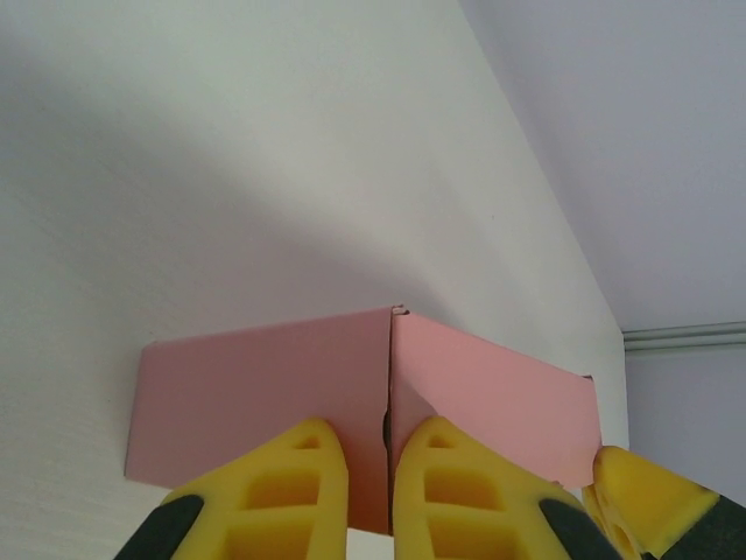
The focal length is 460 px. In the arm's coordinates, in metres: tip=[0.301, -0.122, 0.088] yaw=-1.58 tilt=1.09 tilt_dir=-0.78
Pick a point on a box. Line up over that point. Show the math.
Box: at (268, 397)
Spot straight below the gripper: (161, 425)
Gap right in the image ≈ -0.009 m (measured in the arm's xy plane; from this camera angle, the point appears right of the landing spot)
Gap up in the image ≈ 0.010 m
Image right, in the arm's axes = (cos(yaw), sin(yaw)) = (cos(-1.58), sin(-1.58)) = (-0.009, -1.000)
Image up, in the arm's axes = (-sin(yaw), cos(yaw)) = (1.000, -0.009)
Move = gap right * image right + gap up * image up = -0.009 * (-0.009, -1.000) + 0.010 * (1.000, -0.009) = (0.010, 0.009) m
Target = tip + move = (0.301, -0.122) + (0.010, 0.009) = (0.311, -0.113) m
Distance to move = sqrt(0.010^2 + 0.009^2) = 0.013 m
Lined up before moving (within 0.02 m)? 0.013 < 0.02, so yes
